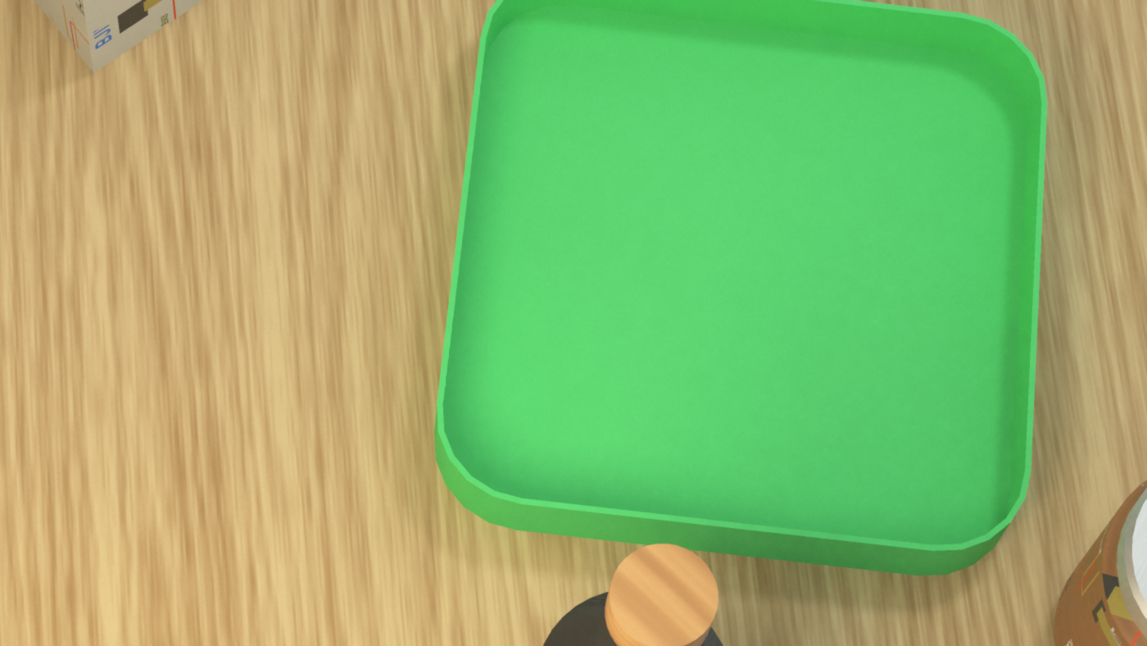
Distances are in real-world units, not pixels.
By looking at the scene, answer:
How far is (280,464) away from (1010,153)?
29.5cm

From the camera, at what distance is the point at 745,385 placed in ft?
3.77

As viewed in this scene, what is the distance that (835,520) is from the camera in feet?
3.72

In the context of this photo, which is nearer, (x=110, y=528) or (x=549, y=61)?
(x=110, y=528)

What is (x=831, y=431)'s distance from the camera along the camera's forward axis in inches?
45.14

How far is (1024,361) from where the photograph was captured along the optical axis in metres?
1.14

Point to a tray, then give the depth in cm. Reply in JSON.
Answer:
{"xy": [748, 279], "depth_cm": 116.6}

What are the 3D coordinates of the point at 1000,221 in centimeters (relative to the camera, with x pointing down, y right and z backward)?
(-3.7, 15.7, -118.2)

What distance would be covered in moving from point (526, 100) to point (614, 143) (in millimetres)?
36

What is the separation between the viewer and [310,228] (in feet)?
3.82

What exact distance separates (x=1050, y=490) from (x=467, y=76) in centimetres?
26.3

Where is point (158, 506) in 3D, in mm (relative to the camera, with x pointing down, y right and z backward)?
(64, -145, -1122)

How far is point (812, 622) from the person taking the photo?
1.12 metres

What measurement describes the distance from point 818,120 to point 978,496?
0.15 metres

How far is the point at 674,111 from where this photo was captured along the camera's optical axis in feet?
3.90

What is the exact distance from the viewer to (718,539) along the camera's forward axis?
1115 mm
